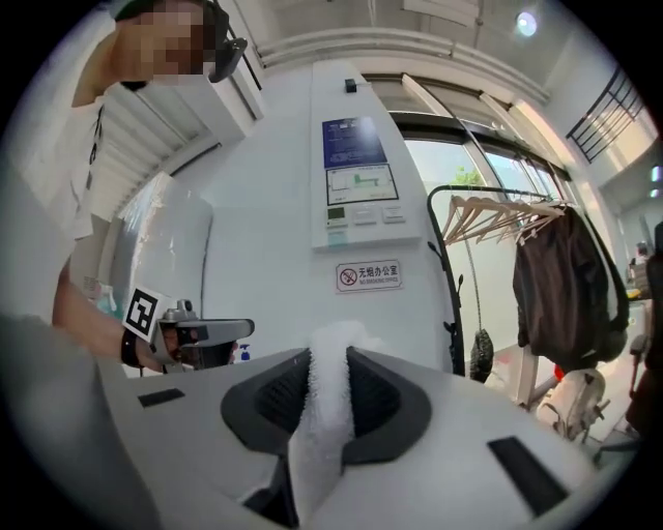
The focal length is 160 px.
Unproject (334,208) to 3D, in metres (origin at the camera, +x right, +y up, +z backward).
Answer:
(0.015, 0.248, -0.619)

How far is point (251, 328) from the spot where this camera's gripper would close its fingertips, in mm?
156

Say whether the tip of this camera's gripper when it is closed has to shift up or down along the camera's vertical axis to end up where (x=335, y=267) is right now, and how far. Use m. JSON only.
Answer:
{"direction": "up", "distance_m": 0.057}

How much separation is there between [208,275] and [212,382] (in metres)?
0.868

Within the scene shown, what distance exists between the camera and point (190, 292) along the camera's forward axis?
596 millimetres

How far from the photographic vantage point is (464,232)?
0.576 meters

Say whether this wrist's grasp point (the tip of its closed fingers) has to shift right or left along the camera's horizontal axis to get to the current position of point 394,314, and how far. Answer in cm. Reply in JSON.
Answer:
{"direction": "right", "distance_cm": 24.2}

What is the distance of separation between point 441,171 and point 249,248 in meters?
1.581

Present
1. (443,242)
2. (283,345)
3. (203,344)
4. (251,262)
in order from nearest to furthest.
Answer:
(203,344), (443,242), (283,345), (251,262)

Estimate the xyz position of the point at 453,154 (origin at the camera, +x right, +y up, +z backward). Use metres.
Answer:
(1.183, 1.100, -1.072)

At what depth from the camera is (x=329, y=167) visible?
67.8 centimetres

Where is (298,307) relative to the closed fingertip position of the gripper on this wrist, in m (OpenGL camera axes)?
(-0.118, -0.103, -0.497)

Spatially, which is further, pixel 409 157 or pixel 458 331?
pixel 409 157

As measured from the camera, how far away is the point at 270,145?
839 mm

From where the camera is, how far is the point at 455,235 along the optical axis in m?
0.600

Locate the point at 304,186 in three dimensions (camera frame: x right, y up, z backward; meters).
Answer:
(-0.132, 0.410, -0.723)

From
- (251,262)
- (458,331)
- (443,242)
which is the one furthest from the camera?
(251,262)

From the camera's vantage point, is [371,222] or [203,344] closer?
[203,344]

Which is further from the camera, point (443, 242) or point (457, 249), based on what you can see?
point (457, 249)

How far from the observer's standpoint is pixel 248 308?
2.061 ft

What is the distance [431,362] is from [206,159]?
6.509 ft

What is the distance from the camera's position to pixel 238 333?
19.3 cm

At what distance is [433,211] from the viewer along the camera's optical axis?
529 mm

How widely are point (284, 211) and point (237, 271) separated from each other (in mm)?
361

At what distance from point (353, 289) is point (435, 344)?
14.73 inches

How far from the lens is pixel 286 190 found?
73.3 cm

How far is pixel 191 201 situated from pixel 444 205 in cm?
120.3
